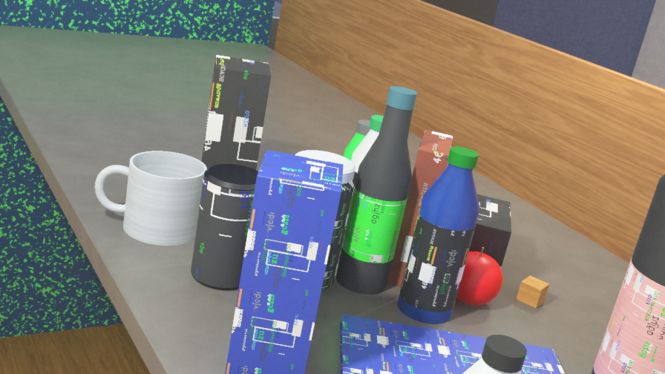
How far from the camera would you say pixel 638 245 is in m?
0.71

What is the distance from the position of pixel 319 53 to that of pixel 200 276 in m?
1.18

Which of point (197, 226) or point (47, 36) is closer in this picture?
point (197, 226)

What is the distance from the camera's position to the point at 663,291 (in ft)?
2.23

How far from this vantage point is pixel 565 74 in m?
1.28

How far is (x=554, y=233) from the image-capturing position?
1194 mm

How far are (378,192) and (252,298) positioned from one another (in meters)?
0.23

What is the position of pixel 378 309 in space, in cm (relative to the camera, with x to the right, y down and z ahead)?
(5.1, 13.4, 87.4)

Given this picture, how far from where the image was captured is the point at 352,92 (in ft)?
5.98

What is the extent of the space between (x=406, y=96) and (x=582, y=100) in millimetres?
528

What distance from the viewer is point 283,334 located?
2.253 ft

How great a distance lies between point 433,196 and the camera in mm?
831

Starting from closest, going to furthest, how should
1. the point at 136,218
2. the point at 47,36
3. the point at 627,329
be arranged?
the point at 627,329, the point at 136,218, the point at 47,36

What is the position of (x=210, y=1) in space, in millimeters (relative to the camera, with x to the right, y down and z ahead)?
(-303, -461, 1984)

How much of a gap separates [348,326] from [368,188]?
15.2cm

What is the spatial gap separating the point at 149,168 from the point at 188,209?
0.09 metres

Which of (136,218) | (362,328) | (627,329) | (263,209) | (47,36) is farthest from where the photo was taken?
(47,36)

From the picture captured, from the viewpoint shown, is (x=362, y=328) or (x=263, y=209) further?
(x=362, y=328)

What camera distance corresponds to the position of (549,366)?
2.650 ft

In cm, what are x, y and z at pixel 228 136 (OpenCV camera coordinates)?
(-13.2, -6.3, 101.1)

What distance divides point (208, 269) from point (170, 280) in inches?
1.78

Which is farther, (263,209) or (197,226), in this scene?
(197,226)

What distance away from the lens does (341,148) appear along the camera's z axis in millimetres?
1387
